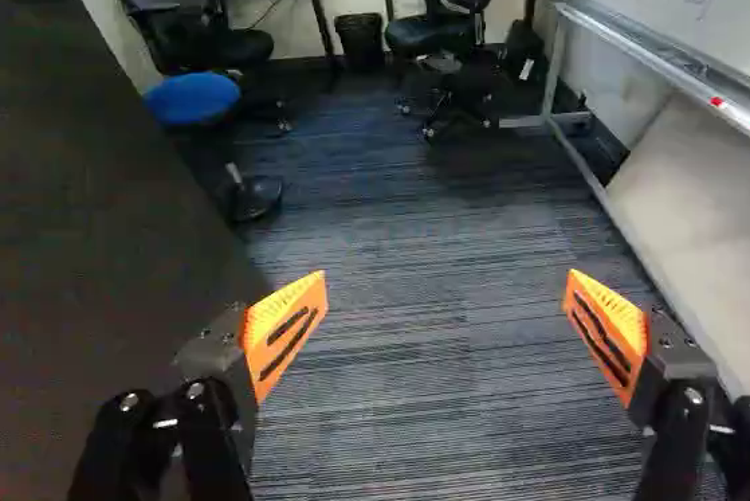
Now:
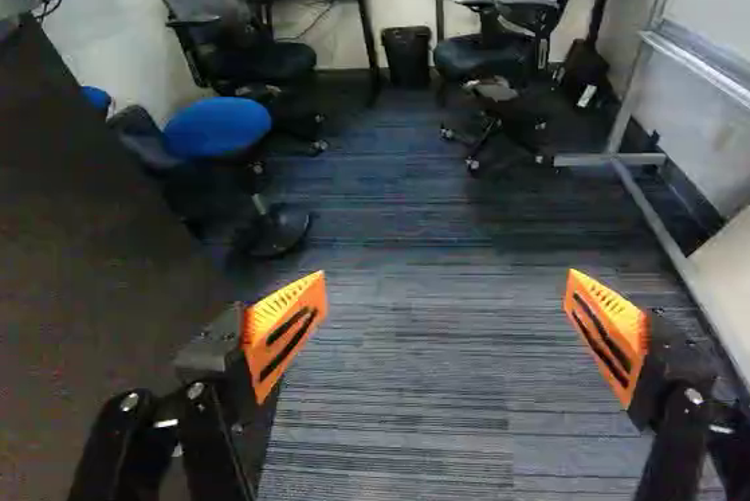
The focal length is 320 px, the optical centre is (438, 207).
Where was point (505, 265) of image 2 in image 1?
[460, 209]
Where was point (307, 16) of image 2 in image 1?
[261, 5]
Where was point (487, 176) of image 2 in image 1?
[442, 142]
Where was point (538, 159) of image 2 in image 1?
[486, 124]
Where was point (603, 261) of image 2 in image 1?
[541, 198]
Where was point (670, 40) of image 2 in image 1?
[577, 9]
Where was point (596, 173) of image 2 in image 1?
[534, 132]
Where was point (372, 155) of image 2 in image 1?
[335, 132]
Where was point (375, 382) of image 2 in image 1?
[355, 305]
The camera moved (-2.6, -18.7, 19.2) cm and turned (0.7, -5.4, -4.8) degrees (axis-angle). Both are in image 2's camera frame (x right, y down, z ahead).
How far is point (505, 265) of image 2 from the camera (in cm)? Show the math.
Same point in image 1: (460, 209)
Lens distortion: small
Corrected for the turn = (460, 209) rotated by (-0.7, 5.4, 4.8) degrees = (490, 216)
Parallax in y = 216 - 265 = -49 px
Pixels from centre = 216 - 207 = 9 px
Depth = (focal length * move down - pixels from centre * move ahead) / parallax = (320 * (-18.7) - 9 * 19.2) / (-49) = (-5984 - 172.8) / (-49) = -6156.8 / (-49) = 125.6 cm
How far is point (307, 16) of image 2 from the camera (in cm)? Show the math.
Same point in image 1: (261, 5)
Lens distortion: small
Corrected for the turn = (261, 5) rotated by (-0.7, 5.4, 4.8) degrees = (316, 7)
Parallax in x = 316 - 307 = 9 px, too small to triangulate
Estimated depth ≈ 250.6 cm
